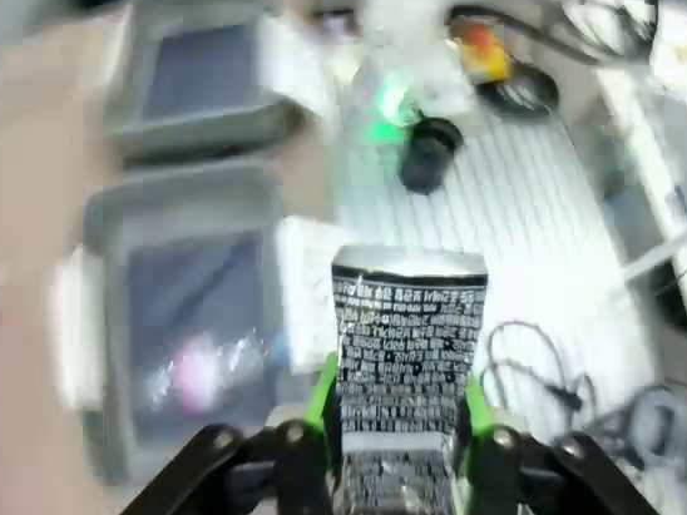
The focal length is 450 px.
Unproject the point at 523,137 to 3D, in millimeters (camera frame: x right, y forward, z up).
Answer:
(323, 759, 223)

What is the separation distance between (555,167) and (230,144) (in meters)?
0.545

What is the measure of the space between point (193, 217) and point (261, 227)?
0.240 feet

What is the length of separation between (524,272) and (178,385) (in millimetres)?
499

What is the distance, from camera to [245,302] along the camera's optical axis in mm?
465

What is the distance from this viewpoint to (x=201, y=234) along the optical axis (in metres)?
0.472

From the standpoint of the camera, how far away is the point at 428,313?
0.118 meters

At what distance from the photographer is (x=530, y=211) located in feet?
2.290

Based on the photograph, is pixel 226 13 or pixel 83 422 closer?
pixel 83 422

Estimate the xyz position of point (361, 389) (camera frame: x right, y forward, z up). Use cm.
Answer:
(0.5, 12.5, -3.7)

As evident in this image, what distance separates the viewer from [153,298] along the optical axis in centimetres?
46.0

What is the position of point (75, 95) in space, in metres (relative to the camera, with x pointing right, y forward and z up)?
(-0.401, 0.568, 0.246)

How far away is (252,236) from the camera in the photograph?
47.6cm

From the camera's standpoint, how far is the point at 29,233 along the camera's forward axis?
48.4cm

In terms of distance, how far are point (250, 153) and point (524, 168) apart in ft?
1.539

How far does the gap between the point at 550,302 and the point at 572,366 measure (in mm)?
101

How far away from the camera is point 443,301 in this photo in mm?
117

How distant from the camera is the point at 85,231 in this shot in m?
0.426

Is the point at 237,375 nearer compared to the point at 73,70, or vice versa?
the point at 237,375

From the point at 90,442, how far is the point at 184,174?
11.18 inches
